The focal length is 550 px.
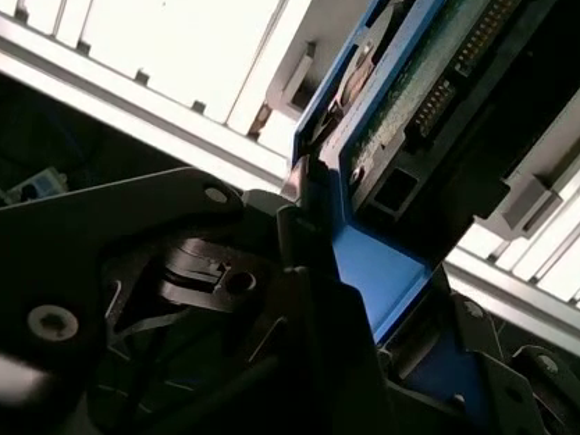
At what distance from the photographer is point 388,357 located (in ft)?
0.424

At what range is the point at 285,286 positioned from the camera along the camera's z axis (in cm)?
9.7

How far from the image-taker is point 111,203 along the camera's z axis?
3.76 inches

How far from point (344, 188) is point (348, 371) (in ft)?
0.223

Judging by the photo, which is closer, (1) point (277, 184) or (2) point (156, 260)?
(2) point (156, 260)

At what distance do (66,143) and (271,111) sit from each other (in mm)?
1004

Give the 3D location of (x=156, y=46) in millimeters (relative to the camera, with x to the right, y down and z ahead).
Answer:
(-82, -106, 350)

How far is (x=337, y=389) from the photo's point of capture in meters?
0.074

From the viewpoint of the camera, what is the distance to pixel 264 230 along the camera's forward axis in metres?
0.119

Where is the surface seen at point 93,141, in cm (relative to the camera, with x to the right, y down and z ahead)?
(-43.2, -16.7, 124.0)

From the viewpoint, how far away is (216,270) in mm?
109

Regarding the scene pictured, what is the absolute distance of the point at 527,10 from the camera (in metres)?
0.107

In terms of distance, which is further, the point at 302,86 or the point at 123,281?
the point at 302,86

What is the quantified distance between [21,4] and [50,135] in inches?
37.97

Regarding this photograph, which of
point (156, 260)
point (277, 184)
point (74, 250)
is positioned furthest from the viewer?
point (277, 184)

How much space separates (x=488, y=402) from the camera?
0.089m

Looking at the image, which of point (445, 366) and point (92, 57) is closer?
point (445, 366)

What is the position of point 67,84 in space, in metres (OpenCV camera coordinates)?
(-0.143, -0.085, 0.364)

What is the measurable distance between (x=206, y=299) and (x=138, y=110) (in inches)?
11.42

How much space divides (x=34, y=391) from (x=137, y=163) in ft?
4.070

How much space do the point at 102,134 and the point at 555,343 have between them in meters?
1.053

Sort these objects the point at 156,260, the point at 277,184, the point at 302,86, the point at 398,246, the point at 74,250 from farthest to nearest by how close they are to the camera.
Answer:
the point at 277,184
the point at 302,86
the point at 398,246
the point at 156,260
the point at 74,250

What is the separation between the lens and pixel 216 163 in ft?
1.253
